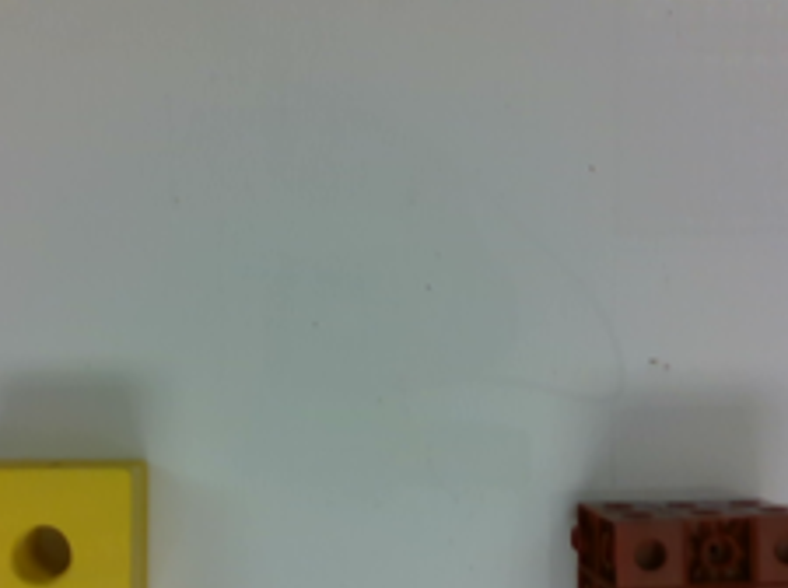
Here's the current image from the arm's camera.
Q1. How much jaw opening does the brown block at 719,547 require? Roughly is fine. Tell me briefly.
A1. I'd estimate 2 cm.

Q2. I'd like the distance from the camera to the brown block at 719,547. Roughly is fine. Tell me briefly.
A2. 30 cm or so.

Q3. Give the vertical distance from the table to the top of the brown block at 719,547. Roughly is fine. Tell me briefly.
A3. It reaches 4 cm.

